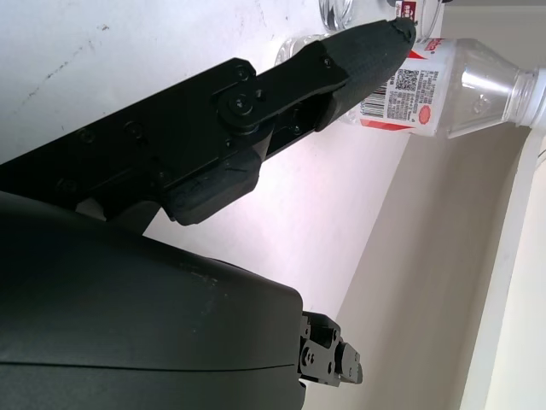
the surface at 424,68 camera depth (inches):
7.3
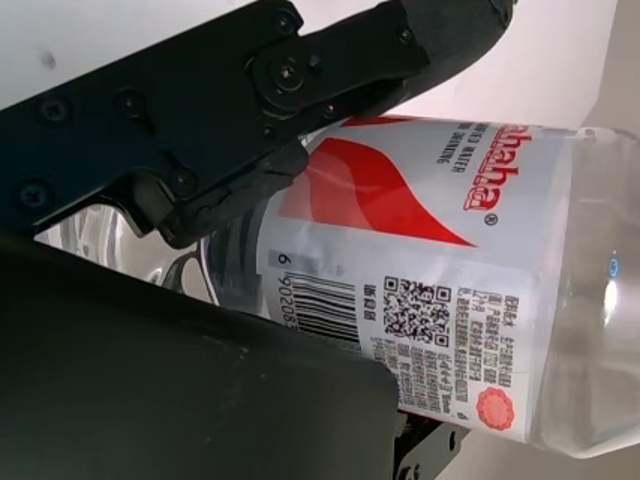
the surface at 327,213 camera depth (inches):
4.0
